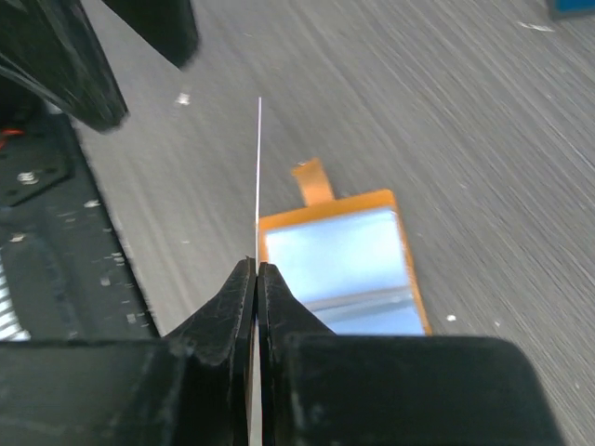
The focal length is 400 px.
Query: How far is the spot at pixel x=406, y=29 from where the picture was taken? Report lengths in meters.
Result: Approx. 0.344 m
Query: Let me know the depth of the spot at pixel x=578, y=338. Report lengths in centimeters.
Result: Approx. 27.4 cm
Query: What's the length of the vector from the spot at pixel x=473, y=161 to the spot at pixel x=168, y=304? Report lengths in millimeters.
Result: Approx. 255 mm
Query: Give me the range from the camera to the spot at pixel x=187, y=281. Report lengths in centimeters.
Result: Approx. 30.7 cm
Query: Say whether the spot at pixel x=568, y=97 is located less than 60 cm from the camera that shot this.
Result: Yes
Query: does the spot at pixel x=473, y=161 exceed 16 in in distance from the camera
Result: No
